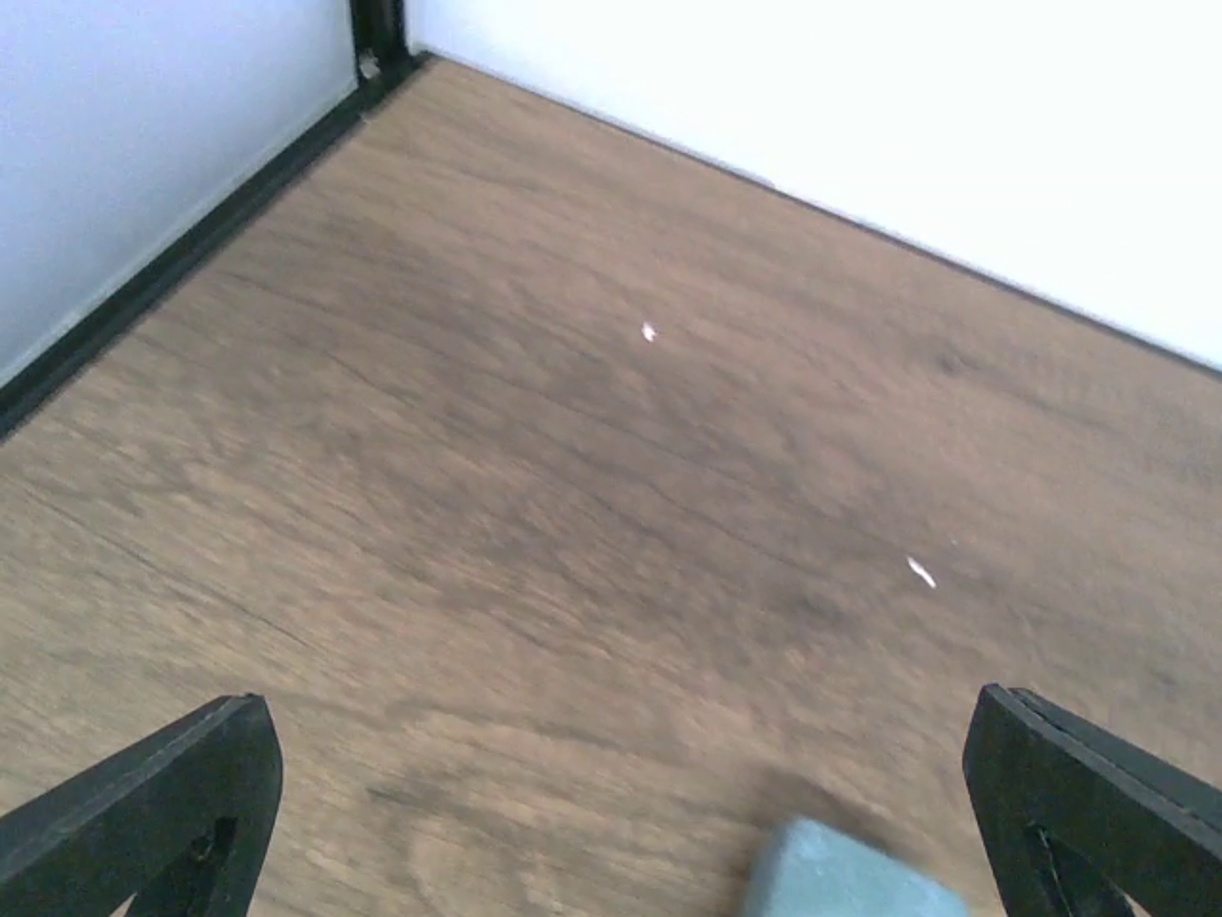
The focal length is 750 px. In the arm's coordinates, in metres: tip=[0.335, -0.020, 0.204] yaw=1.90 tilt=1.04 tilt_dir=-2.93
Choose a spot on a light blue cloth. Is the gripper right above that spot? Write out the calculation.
Light blue cloth: pixel (812, 870)
Spot straight below the gripper: (514, 881)
Error right in the picture: about 0.092 m
Error up in the picture: about 0.001 m
Picture right, in the arm's axes = (cos(yaw), sin(yaw)) = (cos(1.90), sin(1.90)) = (-0.323, 0.946)
Picture up, in the arm's axes = (-sin(yaw), cos(yaw)) = (-0.946, -0.323)
Move = error right * picture right + error up * picture up = 0.092 * (-0.323, 0.946) + 0.001 * (-0.946, -0.323) = (-0.031, 0.087) m
Goal = tip + move = (0.335, -0.020) + (-0.031, 0.087) = (0.304, 0.067) m
Length of the move = sqrt((-0.031)^2 + 0.087^2) = 0.092 m
Lined up (within 0.02 m)? 0.092 >= 0.02, so no
